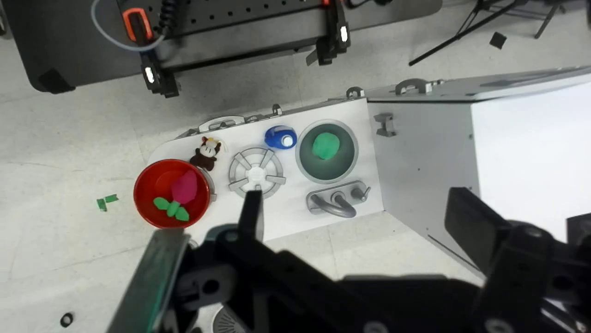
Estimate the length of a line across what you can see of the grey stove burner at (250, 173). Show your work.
Actual size ≈ 13.0 cm
Opposite edges: (228, 173), (282, 173)
Apparent size = 282 - 228 = 54 px
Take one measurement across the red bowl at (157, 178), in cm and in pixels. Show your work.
Actual size ≈ 15.8 cm
Opposite edges: (133, 194), (209, 192)
Apparent size = sqrt((209 - 133)^2 + (194 - 192)^2) = 76 px
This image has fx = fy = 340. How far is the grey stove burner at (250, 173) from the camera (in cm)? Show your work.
Distance from the camera = focal length * actual size / apparent size = 340 * 13.0 / 54 = 81.9 cm
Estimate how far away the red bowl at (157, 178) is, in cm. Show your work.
Distance from the camera = focal length * actual size / apparent size = 340 * 15.8 / 76 = 70.7 cm
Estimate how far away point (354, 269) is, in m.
1.405
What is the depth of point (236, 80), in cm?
120.9
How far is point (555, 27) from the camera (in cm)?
136.0
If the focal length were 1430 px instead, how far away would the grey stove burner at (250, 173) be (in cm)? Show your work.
Distance from the camera = focal length * actual size / apparent size = 1430 * 13.0 / 54 = 344.3 cm
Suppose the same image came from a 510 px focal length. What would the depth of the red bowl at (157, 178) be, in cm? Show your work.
Distance from the camera = focal length * actual size / apparent size = 510 * 15.8 / 76 = 106.0 cm
